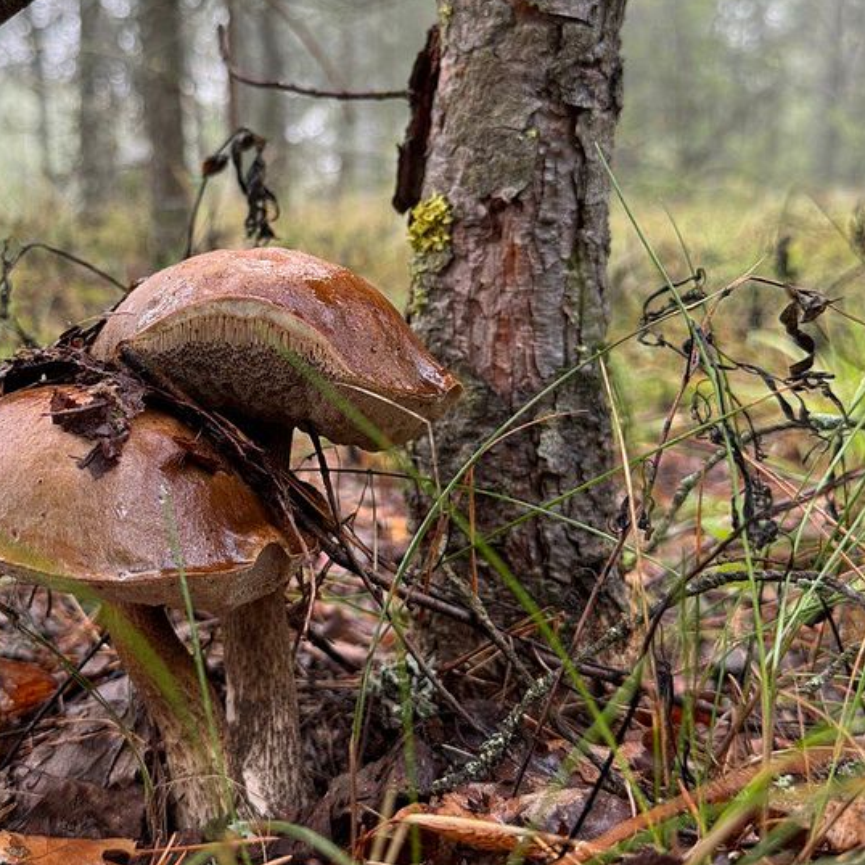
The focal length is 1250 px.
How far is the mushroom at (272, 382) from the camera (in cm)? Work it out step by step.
Endpoints: (125, 295), (298, 805)
Actual size ≈ 14.9 cm
Size in pixels = √((298 - 125)² + (805 - 295)²) = 539 px
Distance = focal length × actual size / size in pixels = 1250 × 14.9 / 539 = 34.6 cm
